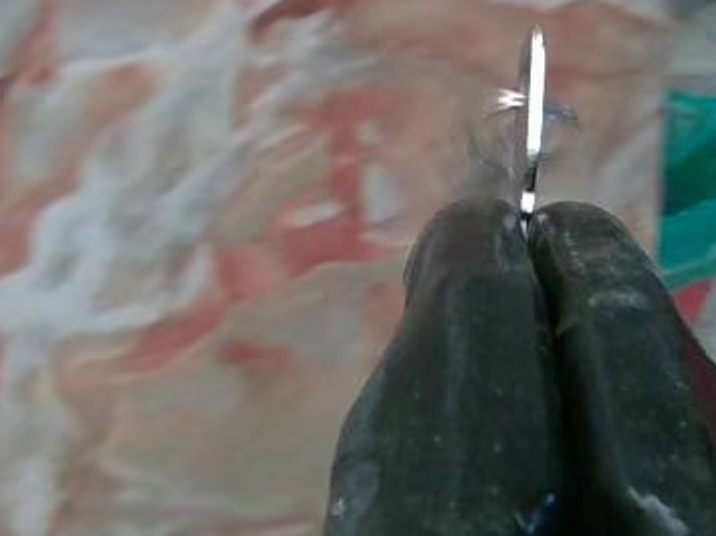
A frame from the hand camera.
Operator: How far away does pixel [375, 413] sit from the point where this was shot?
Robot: 2.5 in
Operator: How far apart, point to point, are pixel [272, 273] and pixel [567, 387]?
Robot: 12.7 in
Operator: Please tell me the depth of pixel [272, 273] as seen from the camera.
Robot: 15.0 in
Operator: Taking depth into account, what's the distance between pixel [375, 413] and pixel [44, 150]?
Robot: 10.5 in
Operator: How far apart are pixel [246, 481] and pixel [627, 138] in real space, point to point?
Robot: 11.4 in
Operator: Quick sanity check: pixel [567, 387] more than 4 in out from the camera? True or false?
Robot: false
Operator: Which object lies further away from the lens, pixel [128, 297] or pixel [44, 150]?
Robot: pixel [128, 297]
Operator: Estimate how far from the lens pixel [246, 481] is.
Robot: 19.1 in
